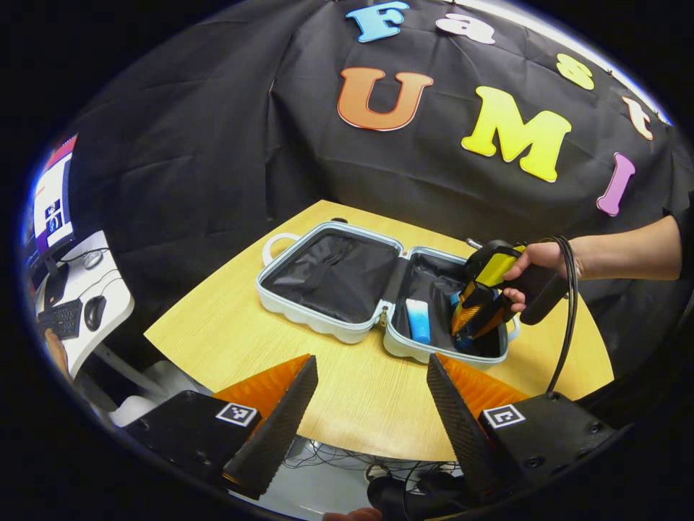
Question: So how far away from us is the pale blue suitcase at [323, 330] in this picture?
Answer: 36.4 cm

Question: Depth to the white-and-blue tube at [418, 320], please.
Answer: 39.2 cm

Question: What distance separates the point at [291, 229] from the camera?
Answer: 66.7 cm

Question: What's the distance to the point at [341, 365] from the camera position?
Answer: 33.5 cm

